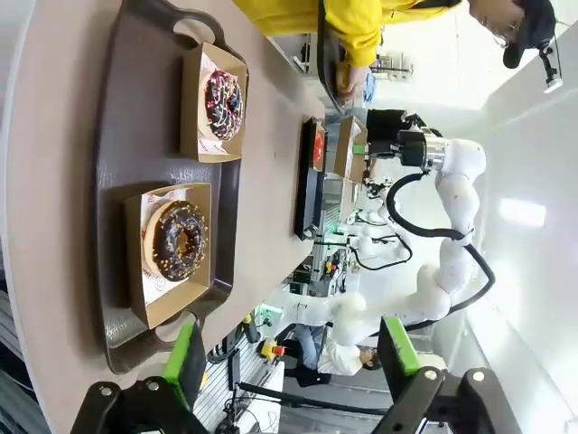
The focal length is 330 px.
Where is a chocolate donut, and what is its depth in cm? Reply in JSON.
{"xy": [175, 235], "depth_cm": 33.7}
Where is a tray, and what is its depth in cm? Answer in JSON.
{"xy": [137, 158], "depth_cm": 31.4}
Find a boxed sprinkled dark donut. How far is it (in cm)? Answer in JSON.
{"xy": [169, 217], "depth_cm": 33.3}
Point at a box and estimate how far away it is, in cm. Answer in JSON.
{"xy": [159, 298], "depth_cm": 35.7}
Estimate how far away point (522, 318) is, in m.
2.413
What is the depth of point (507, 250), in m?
2.999
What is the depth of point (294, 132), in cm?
86.7
